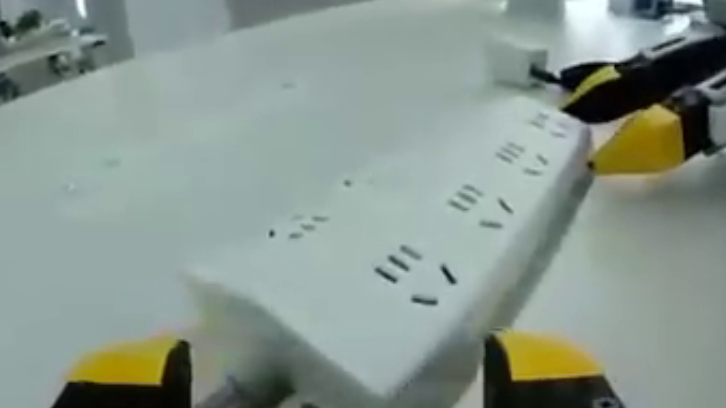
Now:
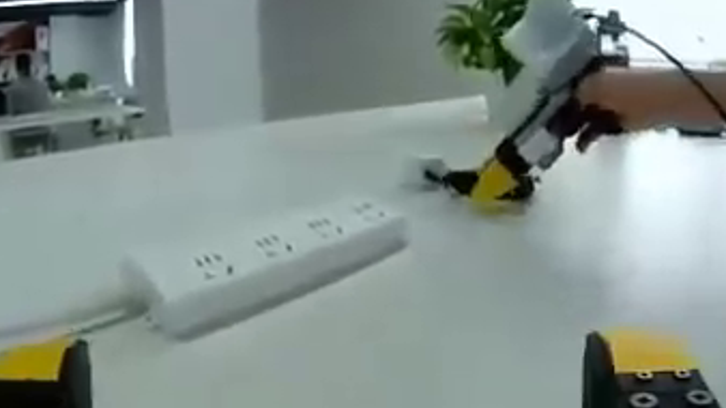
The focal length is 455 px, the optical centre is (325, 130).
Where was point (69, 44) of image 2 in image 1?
out of view
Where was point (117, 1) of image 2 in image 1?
out of view
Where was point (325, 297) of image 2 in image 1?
[567, 274]
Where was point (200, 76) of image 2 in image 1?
out of view
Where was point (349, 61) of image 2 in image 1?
out of view
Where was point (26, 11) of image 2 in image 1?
out of view
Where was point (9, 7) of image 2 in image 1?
out of view
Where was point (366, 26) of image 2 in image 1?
out of view
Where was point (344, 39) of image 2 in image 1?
out of view
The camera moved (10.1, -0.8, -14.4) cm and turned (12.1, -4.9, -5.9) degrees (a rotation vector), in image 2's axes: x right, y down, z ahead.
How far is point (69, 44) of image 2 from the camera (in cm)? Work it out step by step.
In image 1: out of view, so can't triangulate
Estimated depth: about 448.2 cm
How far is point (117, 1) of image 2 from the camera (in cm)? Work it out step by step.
In image 1: out of view, so can't triangulate
Estimated depth: about 484.7 cm
